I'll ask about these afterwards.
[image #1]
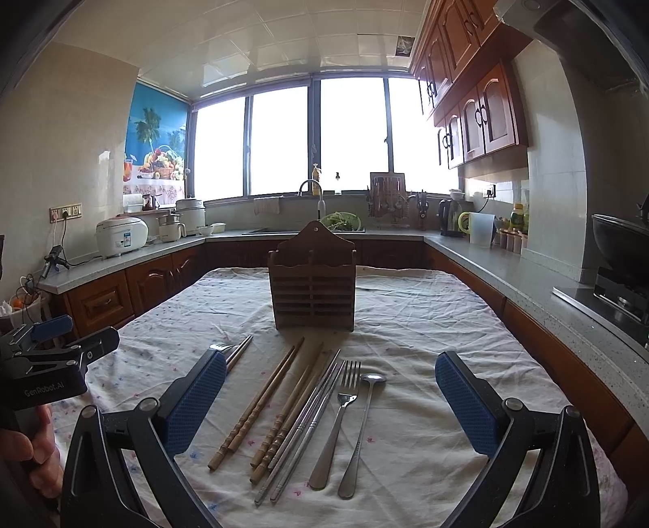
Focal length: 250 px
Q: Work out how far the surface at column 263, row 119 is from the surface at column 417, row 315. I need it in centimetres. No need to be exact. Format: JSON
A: {"estimate_cm": 235}
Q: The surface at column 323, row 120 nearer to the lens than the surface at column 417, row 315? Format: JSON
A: {"estimate": false}
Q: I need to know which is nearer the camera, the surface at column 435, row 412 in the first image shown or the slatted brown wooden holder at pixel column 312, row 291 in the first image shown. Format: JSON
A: {"estimate": "surface at column 435, row 412 in the first image shown"}
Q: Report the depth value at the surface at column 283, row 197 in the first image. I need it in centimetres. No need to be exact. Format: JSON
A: {"estimate_cm": 196}
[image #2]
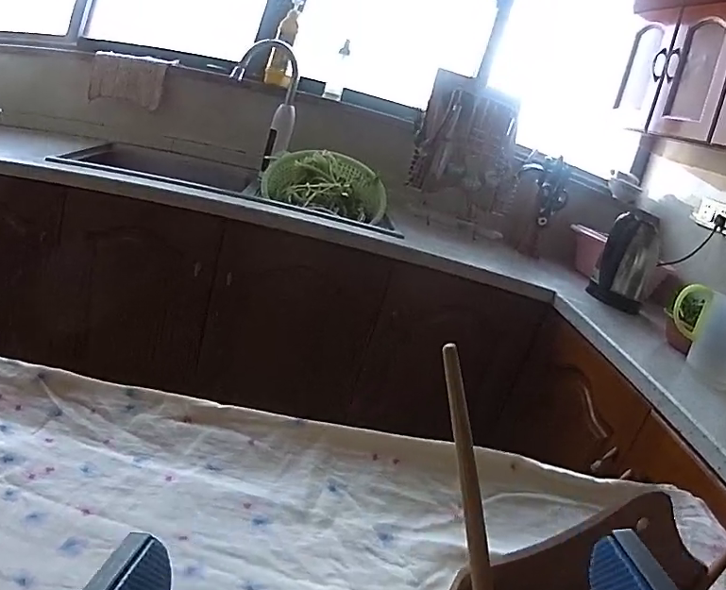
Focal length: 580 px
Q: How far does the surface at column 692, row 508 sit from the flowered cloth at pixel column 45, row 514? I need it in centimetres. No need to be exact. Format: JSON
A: {"estimate_cm": 62}
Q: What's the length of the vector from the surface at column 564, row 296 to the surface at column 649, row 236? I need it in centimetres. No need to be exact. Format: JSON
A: {"estimate_cm": 30}
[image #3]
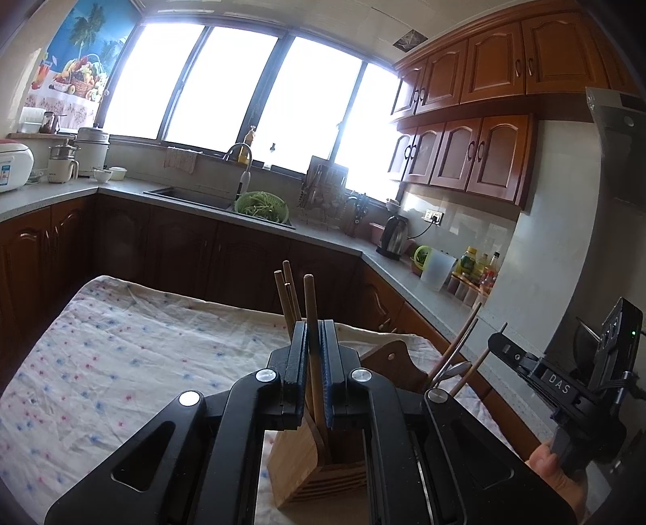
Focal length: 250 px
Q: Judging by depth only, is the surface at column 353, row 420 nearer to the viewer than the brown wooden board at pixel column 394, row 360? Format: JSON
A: {"estimate": true}
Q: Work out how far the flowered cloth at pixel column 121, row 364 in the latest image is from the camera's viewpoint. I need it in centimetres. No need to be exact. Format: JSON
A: {"estimate_cm": 24}
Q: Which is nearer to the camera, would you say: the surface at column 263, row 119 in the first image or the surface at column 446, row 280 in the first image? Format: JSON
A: {"estimate": "surface at column 446, row 280 in the first image"}
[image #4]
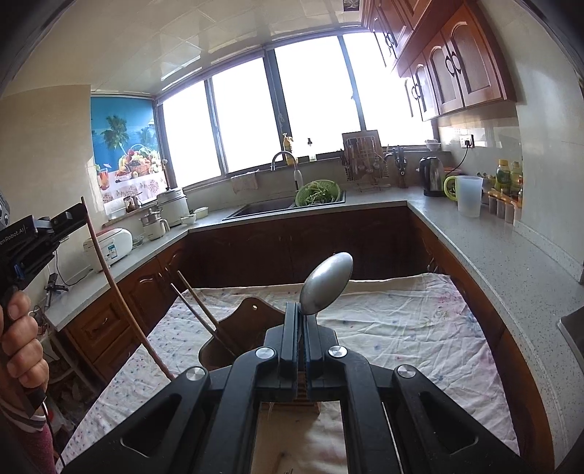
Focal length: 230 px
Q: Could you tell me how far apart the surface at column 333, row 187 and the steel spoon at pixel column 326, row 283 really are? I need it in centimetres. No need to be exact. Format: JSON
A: {"estimate_cm": 141}
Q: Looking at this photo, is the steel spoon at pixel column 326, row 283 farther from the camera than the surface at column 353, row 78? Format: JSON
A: {"estimate": false}
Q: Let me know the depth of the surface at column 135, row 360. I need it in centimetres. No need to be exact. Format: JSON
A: {"estimate_cm": 40}
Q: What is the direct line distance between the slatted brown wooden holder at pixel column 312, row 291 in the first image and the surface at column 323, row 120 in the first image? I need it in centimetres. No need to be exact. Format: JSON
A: {"estimate_cm": 209}
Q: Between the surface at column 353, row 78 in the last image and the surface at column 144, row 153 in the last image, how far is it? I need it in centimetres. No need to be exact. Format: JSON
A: {"estimate_cm": 206}
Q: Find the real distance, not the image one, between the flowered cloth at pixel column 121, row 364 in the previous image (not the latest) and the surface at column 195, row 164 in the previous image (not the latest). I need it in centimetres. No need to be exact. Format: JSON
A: {"estimate_cm": 150}
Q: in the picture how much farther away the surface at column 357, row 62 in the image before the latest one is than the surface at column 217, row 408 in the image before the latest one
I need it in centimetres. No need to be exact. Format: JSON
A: {"estimate_cm": 145}
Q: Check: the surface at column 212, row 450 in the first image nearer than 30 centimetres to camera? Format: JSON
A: {"estimate": true}
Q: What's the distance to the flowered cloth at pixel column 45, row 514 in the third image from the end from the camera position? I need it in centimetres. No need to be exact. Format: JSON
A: {"estimate_cm": 32}
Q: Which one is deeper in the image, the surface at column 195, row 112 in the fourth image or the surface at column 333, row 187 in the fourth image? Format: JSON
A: {"estimate": "surface at column 195, row 112 in the fourth image"}
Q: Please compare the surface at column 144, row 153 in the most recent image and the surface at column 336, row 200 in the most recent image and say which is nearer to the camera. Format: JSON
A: {"estimate": "surface at column 336, row 200 in the most recent image"}
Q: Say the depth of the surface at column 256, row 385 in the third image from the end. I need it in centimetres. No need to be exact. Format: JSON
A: {"estimate_cm": 126}
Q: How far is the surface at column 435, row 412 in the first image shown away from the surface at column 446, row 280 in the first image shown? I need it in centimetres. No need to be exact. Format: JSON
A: {"estimate_cm": 50}
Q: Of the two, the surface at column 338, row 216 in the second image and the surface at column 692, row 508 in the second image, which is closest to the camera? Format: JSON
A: {"estimate": "surface at column 692, row 508 in the second image"}
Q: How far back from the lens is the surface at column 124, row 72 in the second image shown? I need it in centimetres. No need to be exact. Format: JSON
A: {"estimate_cm": 150}
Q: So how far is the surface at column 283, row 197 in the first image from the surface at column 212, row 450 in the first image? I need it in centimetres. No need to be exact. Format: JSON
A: {"estimate_cm": 199}
